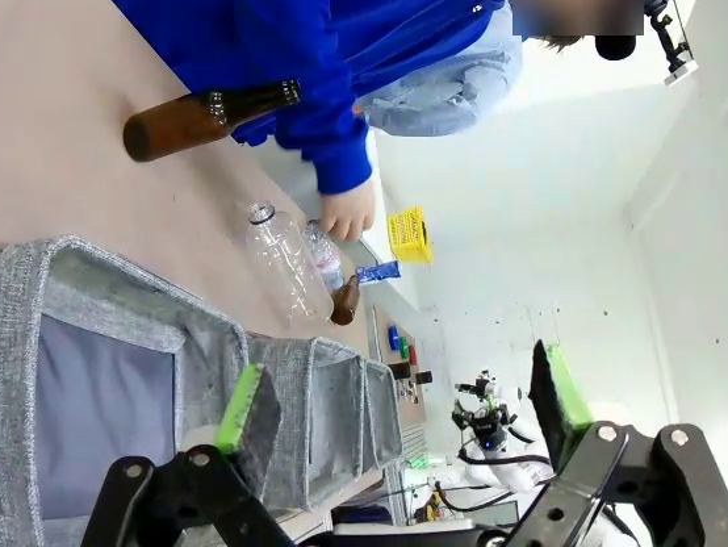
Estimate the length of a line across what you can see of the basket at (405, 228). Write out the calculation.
Physical size ≈ 26.4 cm
Edge pixels: (403, 213), (414, 262)
Apparent size = √((414 − 403)² + (262 − 213)²) = 50 px
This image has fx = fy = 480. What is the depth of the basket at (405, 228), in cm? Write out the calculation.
Depth = focal length × physical size ÷ apparent size = 480 × 26.4 ÷ 50 = 253.4 cm
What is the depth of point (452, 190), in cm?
318.7
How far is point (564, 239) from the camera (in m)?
3.760
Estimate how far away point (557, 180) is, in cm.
307.4
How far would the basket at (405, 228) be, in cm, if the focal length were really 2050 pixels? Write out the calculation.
Depth = focal length × physical size ÷ apparent size = 2050 × 26.4 ÷ 50 = 1082.4 cm
